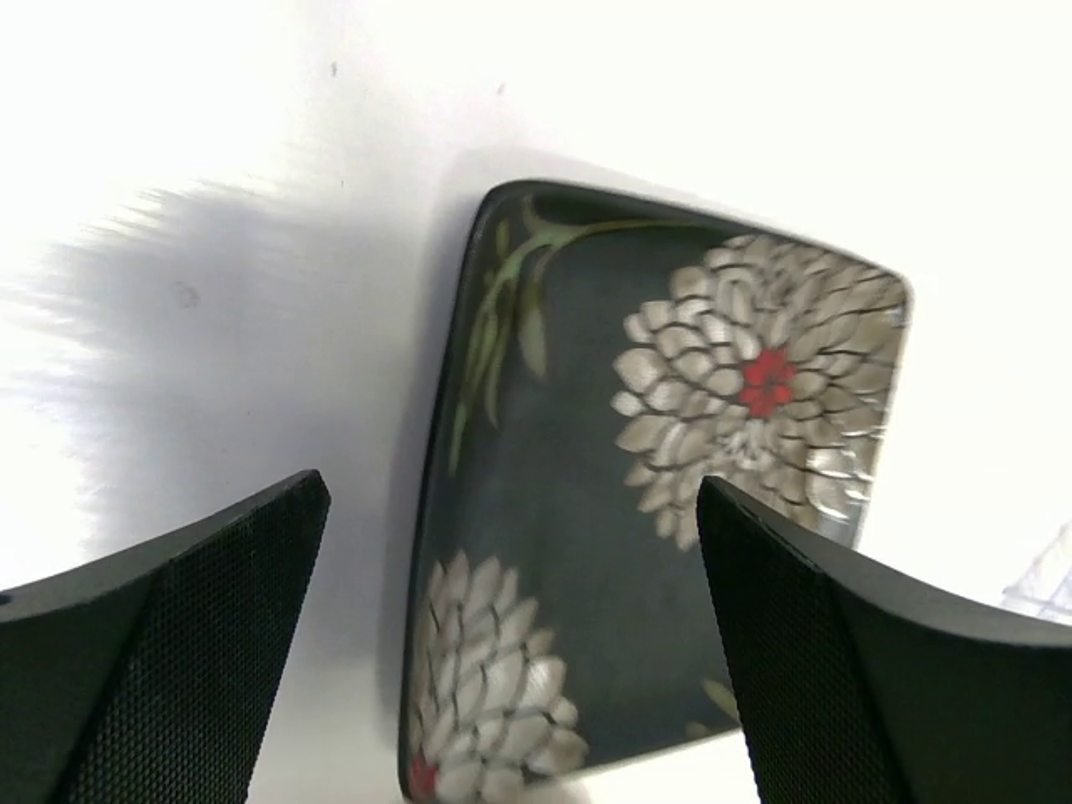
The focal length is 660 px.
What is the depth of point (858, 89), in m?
0.246
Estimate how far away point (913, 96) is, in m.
0.261
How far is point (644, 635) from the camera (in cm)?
24.6
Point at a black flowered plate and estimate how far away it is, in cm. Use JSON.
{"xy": [645, 347], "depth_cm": 22.0}
